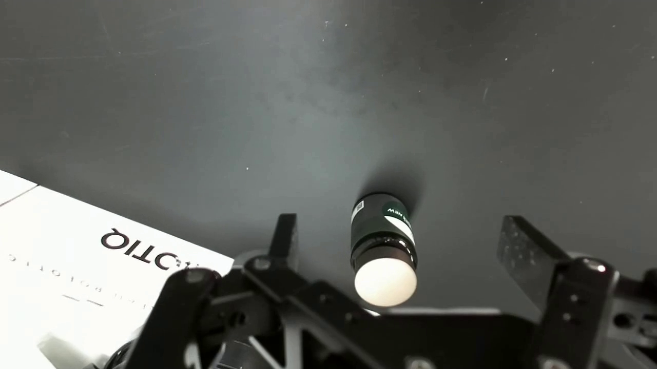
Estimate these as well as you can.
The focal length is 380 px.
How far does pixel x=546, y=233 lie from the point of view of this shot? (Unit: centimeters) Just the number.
43.4

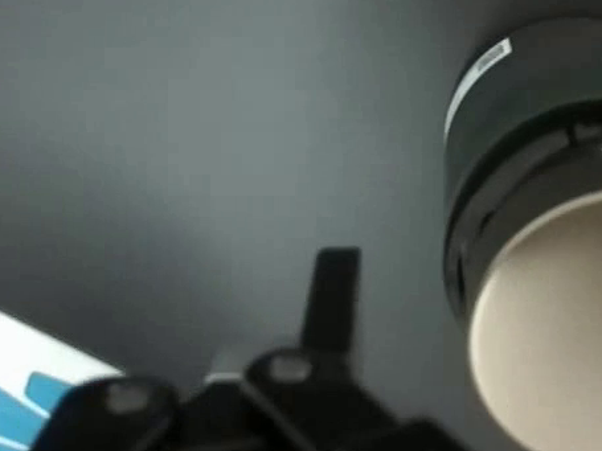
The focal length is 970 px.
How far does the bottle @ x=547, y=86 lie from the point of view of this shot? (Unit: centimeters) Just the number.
19.5

